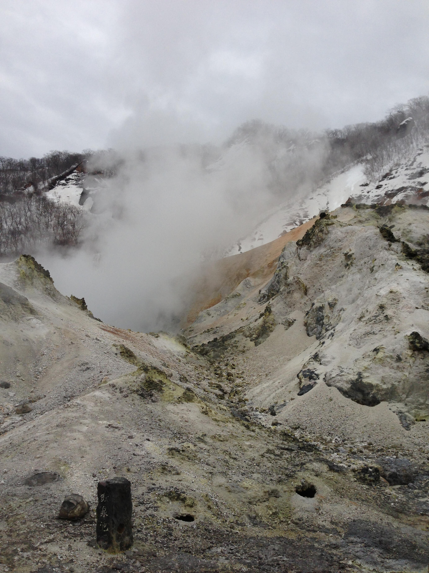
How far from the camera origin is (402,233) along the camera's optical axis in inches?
1107

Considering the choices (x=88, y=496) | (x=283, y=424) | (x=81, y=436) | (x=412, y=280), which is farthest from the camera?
(x=412, y=280)

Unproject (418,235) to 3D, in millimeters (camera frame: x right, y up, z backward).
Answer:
(15238, 3839, -27516)

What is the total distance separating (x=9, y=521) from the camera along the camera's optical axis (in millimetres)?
6723

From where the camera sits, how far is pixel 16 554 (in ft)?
18.6

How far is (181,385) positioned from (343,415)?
850cm

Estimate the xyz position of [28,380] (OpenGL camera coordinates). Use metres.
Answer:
(-8.08, -4.07, -16.02)

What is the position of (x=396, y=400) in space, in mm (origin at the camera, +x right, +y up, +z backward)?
(7485, -4674, -15117)

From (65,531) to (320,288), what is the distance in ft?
90.3

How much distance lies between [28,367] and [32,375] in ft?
1.82

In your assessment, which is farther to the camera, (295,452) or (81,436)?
(295,452)

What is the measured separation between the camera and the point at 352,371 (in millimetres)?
16891

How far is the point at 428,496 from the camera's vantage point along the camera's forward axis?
10.2 meters

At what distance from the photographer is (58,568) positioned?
5.46m

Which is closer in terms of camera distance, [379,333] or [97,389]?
[97,389]

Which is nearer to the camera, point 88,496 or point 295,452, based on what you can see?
point 88,496

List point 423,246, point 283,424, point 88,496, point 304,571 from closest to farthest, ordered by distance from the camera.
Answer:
1. point 304,571
2. point 88,496
3. point 283,424
4. point 423,246

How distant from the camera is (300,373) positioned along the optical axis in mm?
19641

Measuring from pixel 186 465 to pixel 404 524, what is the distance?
554 centimetres

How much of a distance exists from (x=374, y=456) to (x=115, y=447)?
8.65 m

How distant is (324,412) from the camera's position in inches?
629

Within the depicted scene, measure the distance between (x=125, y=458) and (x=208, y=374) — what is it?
1715cm

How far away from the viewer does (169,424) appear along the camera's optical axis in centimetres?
1305
